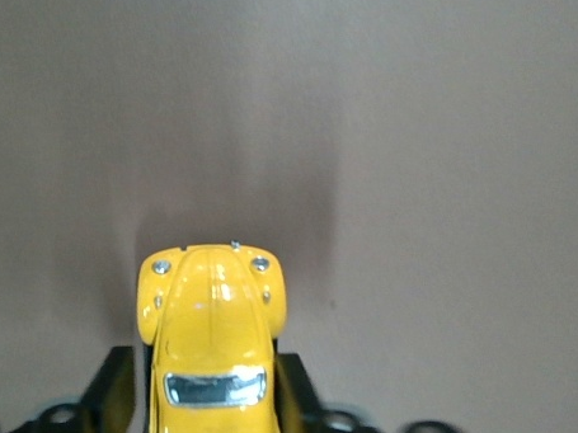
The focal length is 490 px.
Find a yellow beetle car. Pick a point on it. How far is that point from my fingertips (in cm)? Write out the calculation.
Where the fingertips would meet: pixel (208, 375), depth ≈ 16.4 cm
Yellow beetle car: pixel (210, 301), depth ≈ 13.7 cm
Ahead = object depth - fingertip depth = 13.7 - 16.4 = -2.7 cm
Right of the fingertips ≈ 0.2 cm
Down from the fingertips ≈ -3.0 cm
Distance = √(ahead² + right² + down²) = √((-2.7)² + 0.2² + (-3.0)²) = 4.0 cm
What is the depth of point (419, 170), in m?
0.17
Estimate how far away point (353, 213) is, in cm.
17.1
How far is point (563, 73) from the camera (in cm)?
17.1
